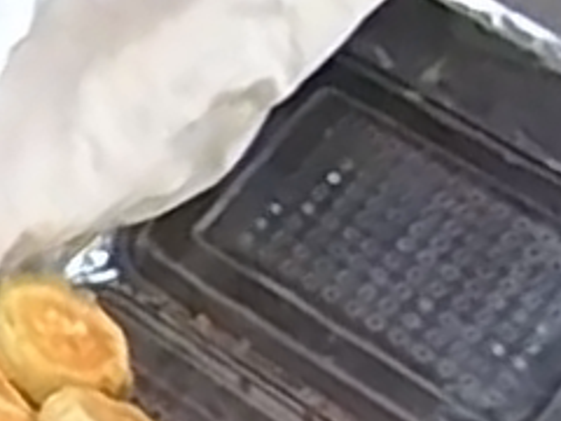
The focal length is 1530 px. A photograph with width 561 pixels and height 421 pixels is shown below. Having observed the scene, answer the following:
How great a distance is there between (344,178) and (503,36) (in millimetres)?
142

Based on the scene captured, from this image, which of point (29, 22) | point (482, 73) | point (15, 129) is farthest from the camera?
point (482, 73)

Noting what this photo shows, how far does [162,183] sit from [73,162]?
0.072 metres

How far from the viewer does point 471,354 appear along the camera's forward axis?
1007mm

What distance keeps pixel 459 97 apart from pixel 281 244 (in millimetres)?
193

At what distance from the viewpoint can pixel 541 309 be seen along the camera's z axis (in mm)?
1027

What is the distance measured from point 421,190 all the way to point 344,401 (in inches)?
6.68

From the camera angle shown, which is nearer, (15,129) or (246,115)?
(15,129)

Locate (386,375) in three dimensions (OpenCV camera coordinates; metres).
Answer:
(0.067, 0.105, 0.994)

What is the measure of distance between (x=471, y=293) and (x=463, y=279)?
0.035ft

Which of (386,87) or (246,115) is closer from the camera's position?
(246,115)

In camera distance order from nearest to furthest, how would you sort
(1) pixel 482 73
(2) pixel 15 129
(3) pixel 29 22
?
1. (2) pixel 15 129
2. (3) pixel 29 22
3. (1) pixel 482 73

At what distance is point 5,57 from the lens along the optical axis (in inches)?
37.29

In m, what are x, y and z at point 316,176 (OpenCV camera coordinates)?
(0.024, -0.023, 1.080)

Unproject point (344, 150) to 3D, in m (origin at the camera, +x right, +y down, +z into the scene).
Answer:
(0.044, -0.041, 1.094)

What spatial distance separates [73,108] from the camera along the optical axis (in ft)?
3.006

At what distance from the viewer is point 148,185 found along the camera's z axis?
93.6 centimetres

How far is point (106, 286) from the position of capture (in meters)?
1.026

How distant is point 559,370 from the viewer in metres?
1.005

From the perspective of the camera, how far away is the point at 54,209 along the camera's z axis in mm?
890

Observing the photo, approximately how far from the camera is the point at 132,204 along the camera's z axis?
942 millimetres

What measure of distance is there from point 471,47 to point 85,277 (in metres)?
0.323
